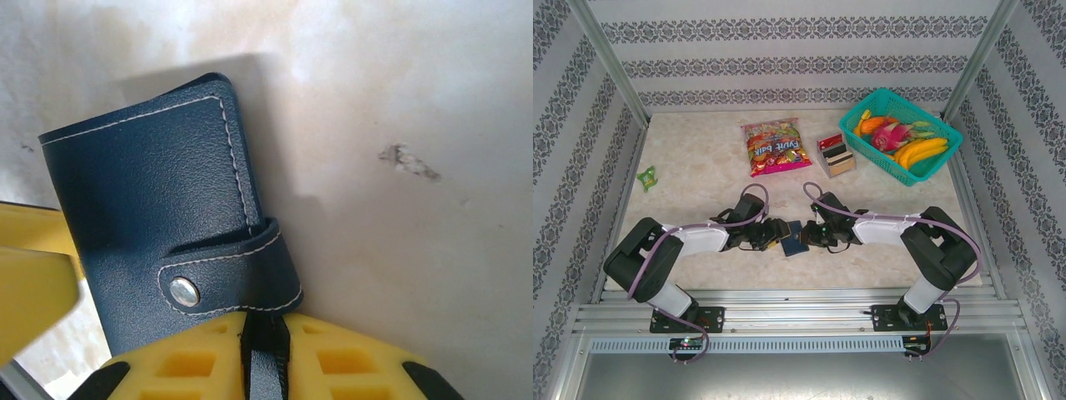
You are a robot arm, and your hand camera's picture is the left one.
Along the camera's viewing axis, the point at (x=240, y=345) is 0.073 m out.
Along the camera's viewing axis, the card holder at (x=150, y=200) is 0.093 m out.
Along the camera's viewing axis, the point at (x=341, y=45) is 0.072 m out.
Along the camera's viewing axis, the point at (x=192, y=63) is 0.096 m out.
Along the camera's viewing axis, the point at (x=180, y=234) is 0.091 m out.
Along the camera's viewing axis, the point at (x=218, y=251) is 0.084 m out.
